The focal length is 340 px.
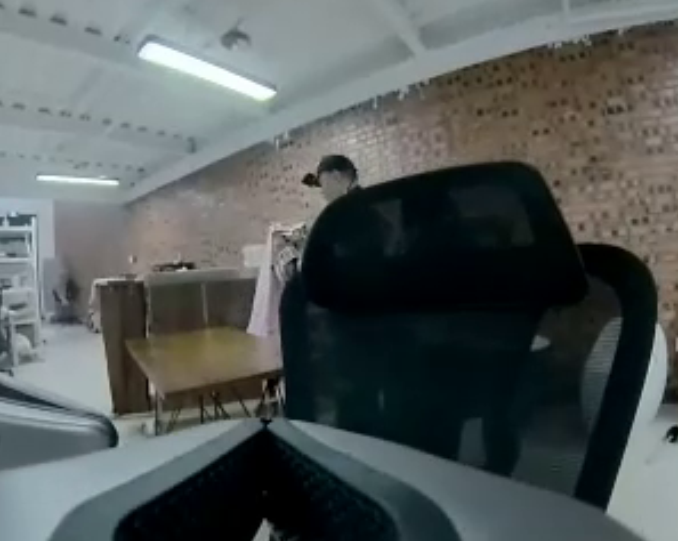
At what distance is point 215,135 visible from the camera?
3.90 metres

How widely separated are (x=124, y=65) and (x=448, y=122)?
248.1 cm

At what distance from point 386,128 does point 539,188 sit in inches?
102.93

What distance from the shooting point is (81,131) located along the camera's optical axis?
9.566 feet

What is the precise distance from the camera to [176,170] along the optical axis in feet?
13.55

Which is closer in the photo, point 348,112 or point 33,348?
point 348,112

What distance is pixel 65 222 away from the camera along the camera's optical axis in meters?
4.49

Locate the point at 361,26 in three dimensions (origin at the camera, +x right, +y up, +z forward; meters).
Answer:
(0.240, 1.878, 2.351)

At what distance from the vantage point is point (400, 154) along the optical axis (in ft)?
8.82

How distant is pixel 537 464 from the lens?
0.37 meters

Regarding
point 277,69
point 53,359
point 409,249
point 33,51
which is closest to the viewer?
point 409,249

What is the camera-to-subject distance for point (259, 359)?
4.001 ft

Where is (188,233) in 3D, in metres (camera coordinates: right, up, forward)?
(-1.958, 0.480, 4.190)

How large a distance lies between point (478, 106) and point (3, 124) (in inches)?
168.00

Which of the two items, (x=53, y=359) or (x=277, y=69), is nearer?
(x=277, y=69)

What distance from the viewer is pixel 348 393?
0.50 meters

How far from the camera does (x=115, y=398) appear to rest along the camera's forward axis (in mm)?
1828

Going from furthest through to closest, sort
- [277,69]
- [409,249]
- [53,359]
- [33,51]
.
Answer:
[53,359] → [277,69] → [33,51] → [409,249]

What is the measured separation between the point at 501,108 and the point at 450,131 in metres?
0.40

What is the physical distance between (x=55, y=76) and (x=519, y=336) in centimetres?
352.7

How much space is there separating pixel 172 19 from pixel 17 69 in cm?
145.1

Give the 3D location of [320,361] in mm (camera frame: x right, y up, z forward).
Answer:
(-26, -141, 524)

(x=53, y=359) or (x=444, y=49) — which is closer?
(x=444, y=49)
